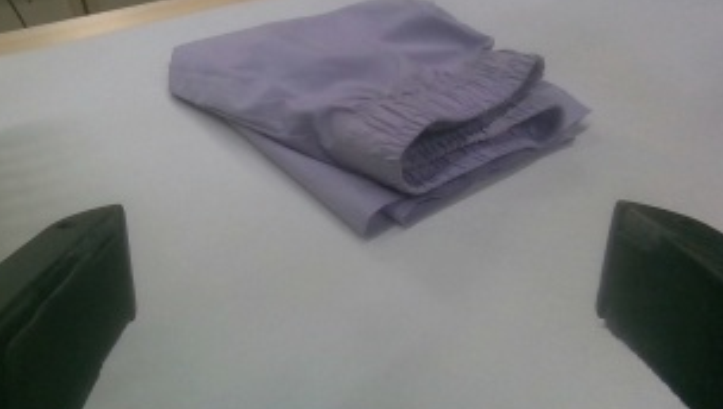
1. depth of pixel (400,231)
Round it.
The range from the camera to pixel (400,231) is 23 centimetres.
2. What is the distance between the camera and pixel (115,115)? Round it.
Pixel (115,115) sits 29 centimetres from the camera.
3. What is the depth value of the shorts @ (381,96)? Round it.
The distance from the camera to the shorts @ (381,96) comes out to 27 centimetres.
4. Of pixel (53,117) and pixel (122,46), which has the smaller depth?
Between pixel (53,117) and pixel (122,46), the one closer to the camera is pixel (53,117).
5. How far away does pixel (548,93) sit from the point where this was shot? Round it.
Relative to the camera, pixel (548,93) sits at a depth of 31 centimetres.
